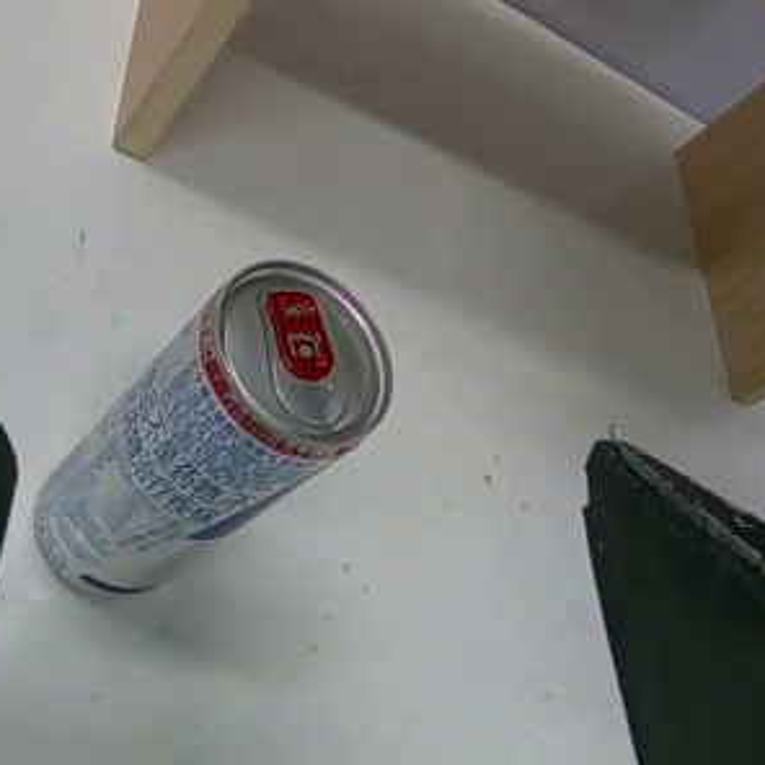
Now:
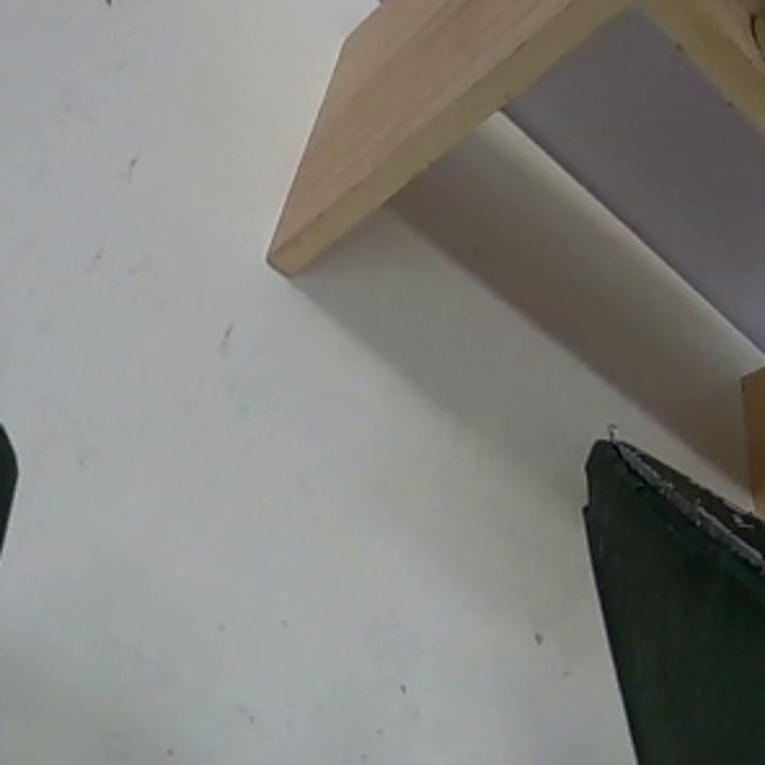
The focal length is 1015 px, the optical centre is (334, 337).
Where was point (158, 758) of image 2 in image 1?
[85, 706]
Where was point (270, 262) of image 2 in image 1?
[117, 147]
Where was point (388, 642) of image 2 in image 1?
[322, 522]
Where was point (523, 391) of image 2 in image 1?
[433, 222]
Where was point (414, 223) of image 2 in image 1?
[270, 62]
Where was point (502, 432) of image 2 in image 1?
[416, 271]
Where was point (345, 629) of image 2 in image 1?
[271, 521]
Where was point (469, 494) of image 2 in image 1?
[388, 346]
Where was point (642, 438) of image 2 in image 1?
[573, 240]
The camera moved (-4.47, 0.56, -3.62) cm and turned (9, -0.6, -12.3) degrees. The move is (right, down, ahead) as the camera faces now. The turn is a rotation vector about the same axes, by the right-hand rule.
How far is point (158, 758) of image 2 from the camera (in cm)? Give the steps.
Same point in image 1: (85, 706)
Lens distortion: small
With the camera's turn undone = (85, 706) rotated by (-9, 0.6, 12.3) degrees = (-16, 829)
Disparity in x = -16 − 158 = -174 px
Pixels from centre = -16 − 334 = -350 px
Depth = (focal length × move right − pixels from centre × move ahead) / disparity = (1015 × (-4.47) − (-350) × (-3.62)) / (-174) = (-4537.05 − 1267) / (-174) = -5804.05 / (-174) = 33.4 cm
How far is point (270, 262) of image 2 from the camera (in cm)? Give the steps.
Same point in image 1: (117, 147)
Lens distortion: small
With the camera's turn undone = (117, 147) rotated by (-9, 0.6, 12.3) degrees = (160, 268)
Disparity in x = 160 − 270 = -110 px
Pixels from centre = 160 − 334 = -174 px
Depth = (focal length × move right − pixels from centre × move ahead) / disparity = (1015 × (-4.47) − (-174) × (-3.62)) / (-110) = (-4537.05 − 629.88) / (-110) = -5166.93 / (-110) = 47.0 cm
